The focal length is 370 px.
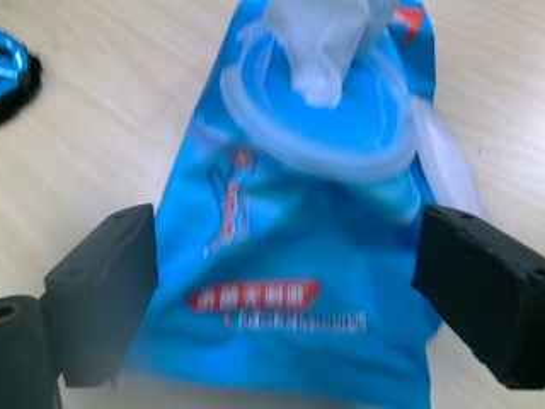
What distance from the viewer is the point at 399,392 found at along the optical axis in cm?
13.2

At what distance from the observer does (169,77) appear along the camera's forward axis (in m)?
0.255

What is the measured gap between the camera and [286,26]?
132 mm

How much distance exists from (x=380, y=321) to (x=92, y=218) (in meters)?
0.154

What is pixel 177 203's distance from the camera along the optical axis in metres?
0.134

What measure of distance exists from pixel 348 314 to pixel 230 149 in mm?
72

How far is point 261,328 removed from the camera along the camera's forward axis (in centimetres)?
13.4

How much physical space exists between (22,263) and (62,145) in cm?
7.8

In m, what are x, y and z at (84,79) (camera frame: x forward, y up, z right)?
(0.254, 0.089, -0.133)

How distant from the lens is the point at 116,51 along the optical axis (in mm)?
269

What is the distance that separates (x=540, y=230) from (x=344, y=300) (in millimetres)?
131

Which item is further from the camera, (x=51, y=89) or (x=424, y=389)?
(x=51, y=89)

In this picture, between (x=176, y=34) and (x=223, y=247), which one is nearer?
(x=223, y=247)

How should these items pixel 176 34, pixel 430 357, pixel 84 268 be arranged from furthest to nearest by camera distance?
1. pixel 176 34
2. pixel 430 357
3. pixel 84 268

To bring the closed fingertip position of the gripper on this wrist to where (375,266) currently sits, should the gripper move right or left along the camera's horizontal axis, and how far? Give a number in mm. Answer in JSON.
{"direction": "right", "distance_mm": 34}

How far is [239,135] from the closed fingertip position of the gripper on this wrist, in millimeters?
35

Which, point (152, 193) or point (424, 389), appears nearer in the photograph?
point (424, 389)

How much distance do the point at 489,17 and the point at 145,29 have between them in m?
0.265

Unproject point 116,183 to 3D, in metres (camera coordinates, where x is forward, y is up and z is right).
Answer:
(0.210, 0.012, -0.090)

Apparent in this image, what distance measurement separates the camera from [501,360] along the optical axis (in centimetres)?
7.4

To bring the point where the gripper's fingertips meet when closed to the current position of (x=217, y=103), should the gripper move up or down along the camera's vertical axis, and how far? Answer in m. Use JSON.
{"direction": "up", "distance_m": 0.044}

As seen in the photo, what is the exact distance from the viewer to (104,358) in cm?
6.8

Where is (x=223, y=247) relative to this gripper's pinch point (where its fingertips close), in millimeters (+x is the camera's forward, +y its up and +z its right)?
(15, -9, -20)

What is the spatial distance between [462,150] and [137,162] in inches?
7.58

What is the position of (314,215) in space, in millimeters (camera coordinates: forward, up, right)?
(129, -4, 14)

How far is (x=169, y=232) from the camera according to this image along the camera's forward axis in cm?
13.4

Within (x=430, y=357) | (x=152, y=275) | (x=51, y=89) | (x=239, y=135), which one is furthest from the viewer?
(x=51, y=89)
